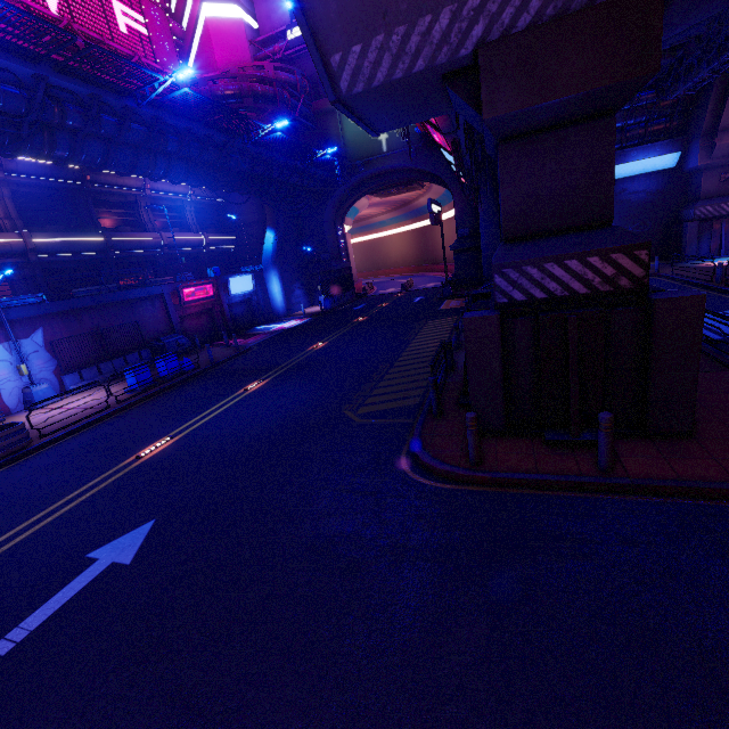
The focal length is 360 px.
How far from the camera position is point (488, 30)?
627 cm

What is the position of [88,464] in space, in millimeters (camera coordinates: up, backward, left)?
(-2916, -10664, 8081)

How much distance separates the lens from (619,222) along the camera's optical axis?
30656 mm

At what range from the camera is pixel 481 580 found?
16.3ft

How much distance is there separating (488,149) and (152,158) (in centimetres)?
1821

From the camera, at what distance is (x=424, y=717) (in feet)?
11.9

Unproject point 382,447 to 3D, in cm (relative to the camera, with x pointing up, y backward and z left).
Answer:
(-200, -881, -43)

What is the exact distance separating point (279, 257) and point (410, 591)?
34073mm

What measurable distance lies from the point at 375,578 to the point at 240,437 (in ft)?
21.8

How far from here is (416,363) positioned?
48.2ft

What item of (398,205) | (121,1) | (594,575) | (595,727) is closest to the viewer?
(595,727)

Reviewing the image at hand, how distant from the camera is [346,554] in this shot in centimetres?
579

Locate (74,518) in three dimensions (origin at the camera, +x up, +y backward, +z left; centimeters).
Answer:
(-340, -803, 639)

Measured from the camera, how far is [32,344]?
58.4 ft

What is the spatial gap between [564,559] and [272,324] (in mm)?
30923

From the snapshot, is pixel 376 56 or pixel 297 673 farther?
pixel 376 56

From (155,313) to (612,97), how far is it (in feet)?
84.0

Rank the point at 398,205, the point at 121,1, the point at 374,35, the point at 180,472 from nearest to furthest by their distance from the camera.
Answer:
the point at 374,35 < the point at 180,472 < the point at 121,1 < the point at 398,205

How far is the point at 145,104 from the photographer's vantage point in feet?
52.8

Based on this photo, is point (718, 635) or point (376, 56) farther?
point (376, 56)

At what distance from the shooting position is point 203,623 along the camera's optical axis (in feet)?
16.5

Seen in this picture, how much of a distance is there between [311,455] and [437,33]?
8842 millimetres

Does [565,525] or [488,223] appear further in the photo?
[488,223]
